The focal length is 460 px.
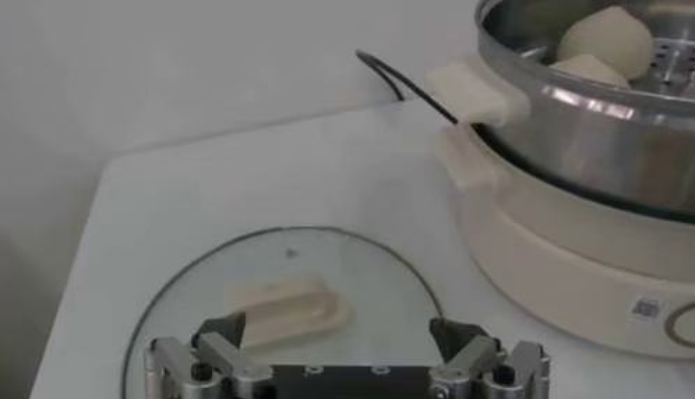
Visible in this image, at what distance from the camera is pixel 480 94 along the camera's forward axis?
1.042ft

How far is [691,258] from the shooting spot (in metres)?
0.298

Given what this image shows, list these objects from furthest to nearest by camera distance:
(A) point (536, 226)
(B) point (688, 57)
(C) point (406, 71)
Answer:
(C) point (406, 71), (B) point (688, 57), (A) point (536, 226)

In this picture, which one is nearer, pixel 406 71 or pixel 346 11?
pixel 346 11

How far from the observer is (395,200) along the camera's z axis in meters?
0.526

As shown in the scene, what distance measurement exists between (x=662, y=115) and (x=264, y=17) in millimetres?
465

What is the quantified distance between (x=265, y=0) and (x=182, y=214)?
0.930ft

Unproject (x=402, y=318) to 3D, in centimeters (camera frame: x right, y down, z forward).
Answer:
(4.7, 10.4, 40.0)

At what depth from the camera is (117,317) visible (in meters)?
0.417

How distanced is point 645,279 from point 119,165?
0.606 metres

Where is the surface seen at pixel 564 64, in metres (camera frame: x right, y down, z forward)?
(0.165, -0.103, 0.365)

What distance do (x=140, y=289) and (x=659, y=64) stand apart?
0.528 meters

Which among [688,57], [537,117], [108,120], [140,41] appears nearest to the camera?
[537,117]

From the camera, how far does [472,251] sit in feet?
1.449

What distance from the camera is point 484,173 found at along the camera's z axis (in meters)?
0.351

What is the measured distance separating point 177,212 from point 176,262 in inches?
3.25

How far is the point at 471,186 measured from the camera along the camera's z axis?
35.1 centimetres

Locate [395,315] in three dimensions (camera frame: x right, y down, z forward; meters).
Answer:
(0.041, 0.102, 0.403)

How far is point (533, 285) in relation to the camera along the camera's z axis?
0.374 m

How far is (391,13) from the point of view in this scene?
2.035 feet

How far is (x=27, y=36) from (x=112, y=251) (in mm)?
284

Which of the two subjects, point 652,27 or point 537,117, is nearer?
point 537,117

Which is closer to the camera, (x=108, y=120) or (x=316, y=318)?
(x=316, y=318)
